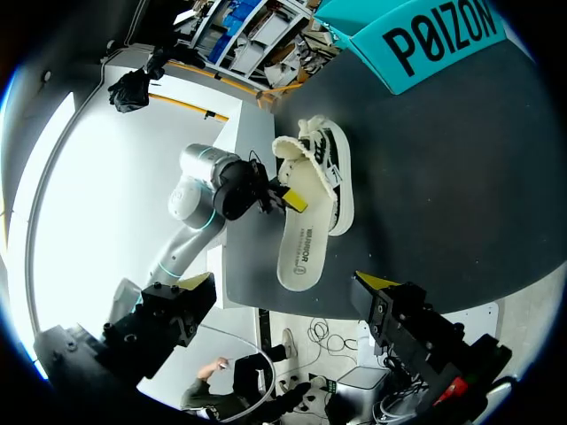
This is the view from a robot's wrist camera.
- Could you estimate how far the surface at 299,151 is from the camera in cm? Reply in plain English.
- Roughly 33.5cm from the viewpoint.
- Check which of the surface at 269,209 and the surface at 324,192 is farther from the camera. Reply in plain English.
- Farther: the surface at 269,209
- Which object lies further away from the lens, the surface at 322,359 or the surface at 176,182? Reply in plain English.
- I think the surface at 176,182.
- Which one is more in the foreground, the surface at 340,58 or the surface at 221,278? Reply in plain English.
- Pretty sure it's the surface at 340,58.
